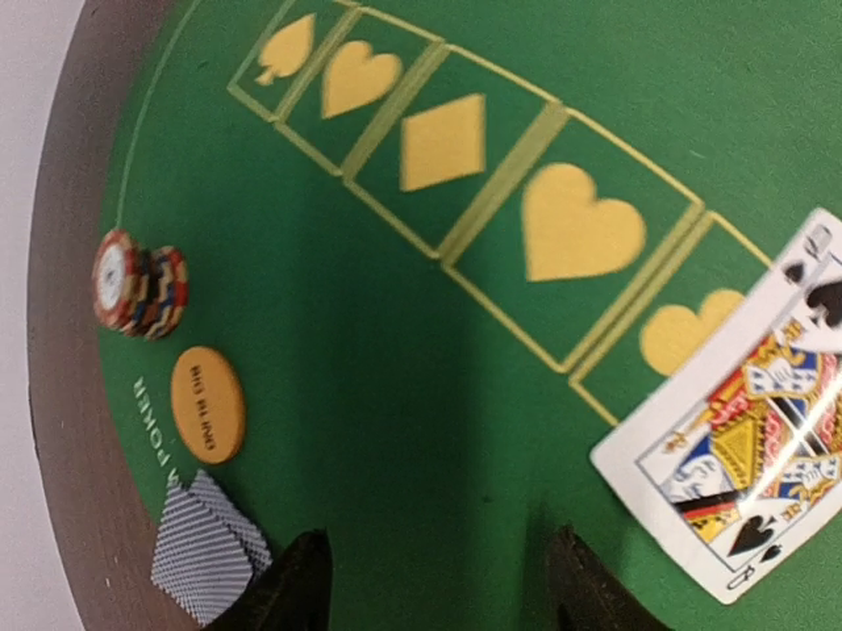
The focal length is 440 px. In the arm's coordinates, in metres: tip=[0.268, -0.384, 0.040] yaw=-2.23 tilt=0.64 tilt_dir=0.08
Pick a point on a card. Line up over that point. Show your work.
Card: at (726, 460)
Going straight down, the gripper lands at: (479, 517)
Gap right in the picture ≈ 0.063 m
Gap up in the picture ≈ 0.021 m
Picture right, in the arm's axes = (cos(yaw), sin(yaw)) = (cos(-2.23), sin(-2.23)) = (-0.612, -0.790)
Picture up, in the arm's axes = (-sin(yaw), cos(yaw)) = (0.790, -0.612)
Move = gap right · picture right + gap up · picture up = 0.063 · (-0.612, -0.790) + 0.021 · (0.790, -0.612) = (-0.022, -0.063) m
Target = tip + move = (0.268, -0.384) + (-0.022, -0.063) = (0.246, -0.447) m
Distance to move = √((-0.022)² + (-0.063)²) = 0.067 m
Lined up to begin with (within 0.02 m)? 0.067 ≥ 0.02, so no
